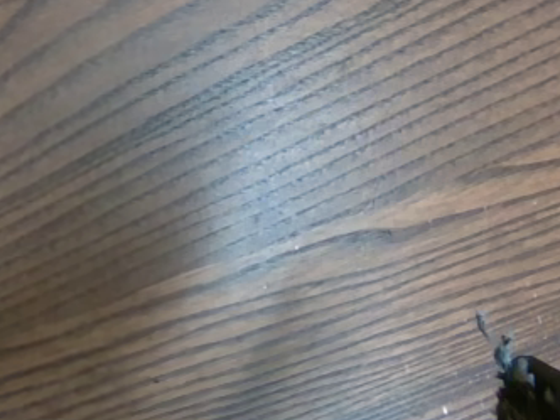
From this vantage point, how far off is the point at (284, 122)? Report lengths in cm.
21.6 cm
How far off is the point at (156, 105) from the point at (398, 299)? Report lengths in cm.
12.2 cm
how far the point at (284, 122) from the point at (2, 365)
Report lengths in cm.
14.0 cm
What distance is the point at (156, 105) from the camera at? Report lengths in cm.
20.8 cm
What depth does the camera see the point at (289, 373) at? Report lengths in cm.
21.6 cm
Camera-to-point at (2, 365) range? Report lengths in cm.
19.8 cm
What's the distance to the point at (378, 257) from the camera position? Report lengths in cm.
22.2 cm
